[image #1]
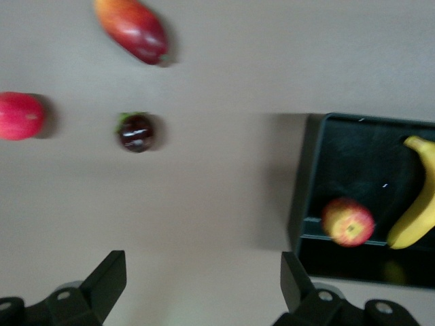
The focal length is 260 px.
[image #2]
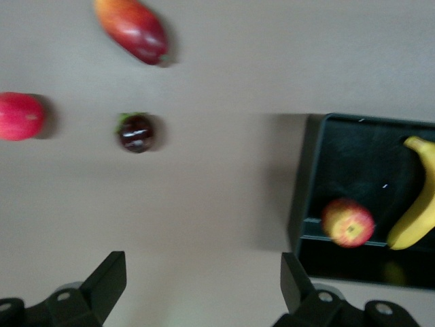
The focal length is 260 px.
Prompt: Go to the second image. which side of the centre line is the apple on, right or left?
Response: right

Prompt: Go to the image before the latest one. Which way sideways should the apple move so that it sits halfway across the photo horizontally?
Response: left

